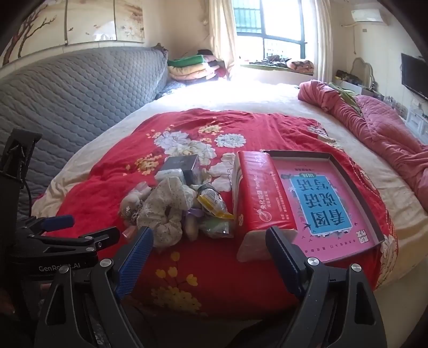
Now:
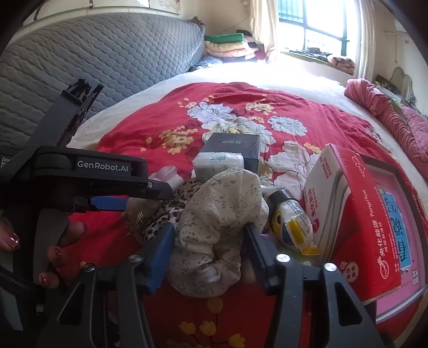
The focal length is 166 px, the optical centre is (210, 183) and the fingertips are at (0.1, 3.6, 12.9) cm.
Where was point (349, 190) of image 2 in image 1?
[242, 176]
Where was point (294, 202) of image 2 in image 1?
[209, 189]
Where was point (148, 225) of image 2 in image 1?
[133, 213]
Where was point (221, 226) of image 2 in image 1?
[165, 204]
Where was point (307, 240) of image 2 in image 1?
[216, 208]
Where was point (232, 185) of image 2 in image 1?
[166, 185]
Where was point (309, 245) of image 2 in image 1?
[221, 211]
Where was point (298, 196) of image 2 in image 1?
[227, 189]
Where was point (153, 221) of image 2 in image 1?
[136, 210]
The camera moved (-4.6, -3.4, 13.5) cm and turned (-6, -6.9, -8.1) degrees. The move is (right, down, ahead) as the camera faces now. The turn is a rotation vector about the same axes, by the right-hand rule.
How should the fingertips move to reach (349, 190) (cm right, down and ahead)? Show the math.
Same point in image 1: (242, 176)
Lens distortion: too large to triangulate
Depth ≈ 11.3 cm
Right of the camera ≈ 12.8 cm
Down from the camera ≈ 0.6 cm
Offset = (right, down, depth) - fingertips = (12.8, 0.6, 11.3) - (0.1, 3.6, 12.9) = (12.7, -3.0, -1.6) cm
Between the fingers? no
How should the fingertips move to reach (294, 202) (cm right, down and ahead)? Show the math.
Same point in image 1: (209, 189)
Lens distortion: too large to triangulate
Depth ≈ 13.6 cm
Right of the camera ≈ 7.6 cm
Down from the camera ≈ 1.8 cm
Offset = (right, down, depth) - fingertips = (7.6, 1.8, 13.6) - (0.1, 3.6, 12.9) = (7.5, -1.8, 0.7) cm
Between the fingers? no
